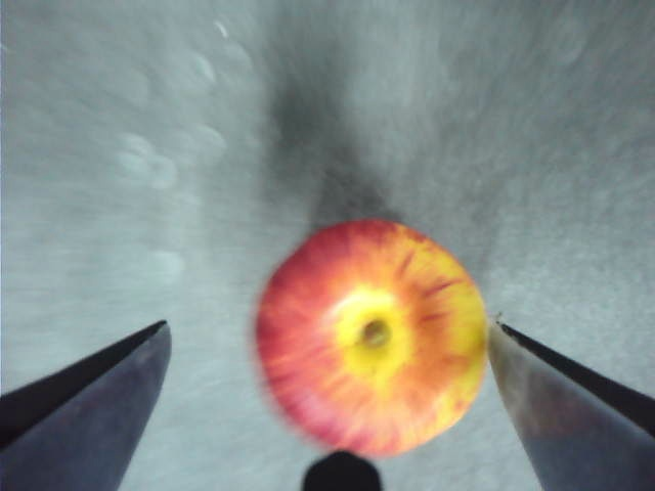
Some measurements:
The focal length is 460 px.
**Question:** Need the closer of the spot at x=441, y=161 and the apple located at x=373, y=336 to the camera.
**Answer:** apple located at x=373, y=336

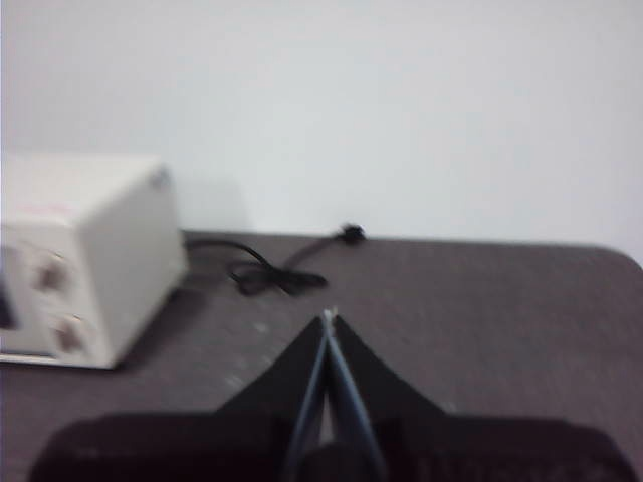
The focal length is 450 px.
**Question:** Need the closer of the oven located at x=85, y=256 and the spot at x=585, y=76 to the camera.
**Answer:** oven located at x=85, y=256

